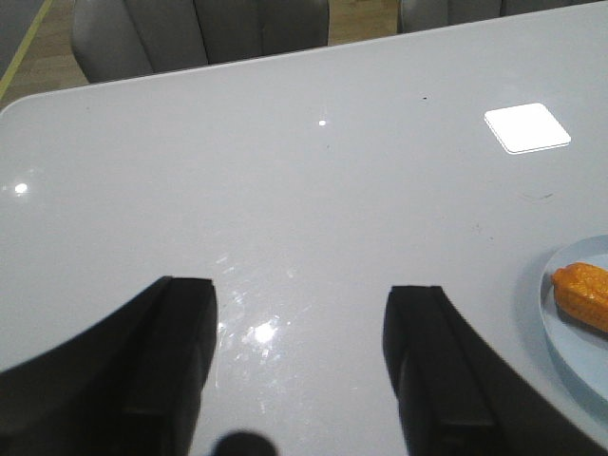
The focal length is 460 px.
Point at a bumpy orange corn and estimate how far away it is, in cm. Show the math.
Position in the image: (579, 282)
Edges: (579, 262), (579, 319)
Apparent size = 319 - 262 = 57 px
Physical size: about 4.8 cm
Distance = focal length * physical size / apparent size = 460 * 4.8 / 57 = 38.7 cm
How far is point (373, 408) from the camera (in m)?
0.380
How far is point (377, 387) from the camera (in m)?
0.391
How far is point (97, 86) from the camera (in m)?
0.768
